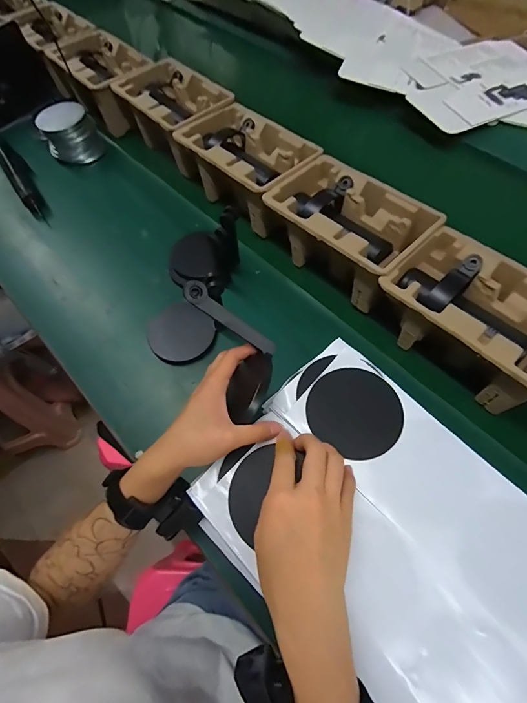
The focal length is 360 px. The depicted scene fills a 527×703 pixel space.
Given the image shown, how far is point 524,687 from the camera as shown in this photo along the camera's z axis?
0.263m

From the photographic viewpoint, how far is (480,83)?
79.6cm

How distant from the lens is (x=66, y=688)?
23.5cm

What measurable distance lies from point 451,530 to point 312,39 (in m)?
1.034

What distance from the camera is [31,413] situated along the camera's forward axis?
41.06 inches

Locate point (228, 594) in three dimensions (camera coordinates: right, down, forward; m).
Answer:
(-0.049, 0.346, 0.516)

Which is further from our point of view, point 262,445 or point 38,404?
point 38,404

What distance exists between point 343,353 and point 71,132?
689 mm

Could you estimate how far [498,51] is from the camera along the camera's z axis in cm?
87.5

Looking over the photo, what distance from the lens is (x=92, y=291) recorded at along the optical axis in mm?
598

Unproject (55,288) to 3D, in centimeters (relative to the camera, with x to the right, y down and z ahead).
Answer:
(-35.1, -10.6, 61.2)

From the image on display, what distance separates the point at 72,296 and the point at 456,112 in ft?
2.748

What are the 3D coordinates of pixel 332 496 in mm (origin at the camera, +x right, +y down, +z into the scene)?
(53, 112, 279)

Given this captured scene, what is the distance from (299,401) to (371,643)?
0.202 meters

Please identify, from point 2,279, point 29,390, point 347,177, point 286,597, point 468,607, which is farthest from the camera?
point 29,390

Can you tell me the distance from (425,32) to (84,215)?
933 millimetres

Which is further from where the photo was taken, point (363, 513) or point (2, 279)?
point (2, 279)

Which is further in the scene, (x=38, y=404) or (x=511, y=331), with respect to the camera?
(x=38, y=404)

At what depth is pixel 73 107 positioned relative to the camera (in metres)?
0.708

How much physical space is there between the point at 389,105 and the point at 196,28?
30.12 inches

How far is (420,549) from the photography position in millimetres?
305

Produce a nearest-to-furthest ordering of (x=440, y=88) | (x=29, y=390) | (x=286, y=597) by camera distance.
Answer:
1. (x=286, y=597)
2. (x=440, y=88)
3. (x=29, y=390)

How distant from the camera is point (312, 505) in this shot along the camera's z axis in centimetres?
27.2
